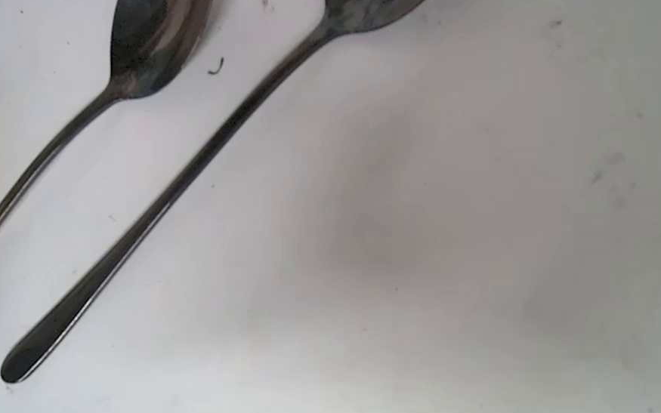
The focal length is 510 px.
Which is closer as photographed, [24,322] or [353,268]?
[353,268]

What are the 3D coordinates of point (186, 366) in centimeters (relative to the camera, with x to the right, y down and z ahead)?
(-4.6, 4.8, 15.6)

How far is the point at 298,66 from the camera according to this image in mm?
166

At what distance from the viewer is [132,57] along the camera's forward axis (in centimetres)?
17.3

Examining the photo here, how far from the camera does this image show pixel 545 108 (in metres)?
0.148

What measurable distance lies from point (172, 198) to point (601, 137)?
5.02 inches

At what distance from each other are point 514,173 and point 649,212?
3.4 cm

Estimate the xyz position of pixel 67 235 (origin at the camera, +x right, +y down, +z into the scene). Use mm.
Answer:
(-94, 10, 175)

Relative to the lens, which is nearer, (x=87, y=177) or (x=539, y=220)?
(x=539, y=220)

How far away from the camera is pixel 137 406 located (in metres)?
0.157

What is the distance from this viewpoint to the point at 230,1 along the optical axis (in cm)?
17.6

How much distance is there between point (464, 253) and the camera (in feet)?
0.475

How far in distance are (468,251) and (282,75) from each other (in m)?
0.077

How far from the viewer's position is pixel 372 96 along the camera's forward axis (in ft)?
0.523

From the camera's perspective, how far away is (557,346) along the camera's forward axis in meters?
0.136

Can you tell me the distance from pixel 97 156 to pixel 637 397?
0.178 meters

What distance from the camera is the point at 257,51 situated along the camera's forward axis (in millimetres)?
171

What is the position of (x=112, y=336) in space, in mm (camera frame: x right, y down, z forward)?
(-74, 41, 164)

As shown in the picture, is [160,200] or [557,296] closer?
[557,296]

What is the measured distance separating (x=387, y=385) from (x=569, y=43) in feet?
0.335

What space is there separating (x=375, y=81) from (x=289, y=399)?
0.306 feet
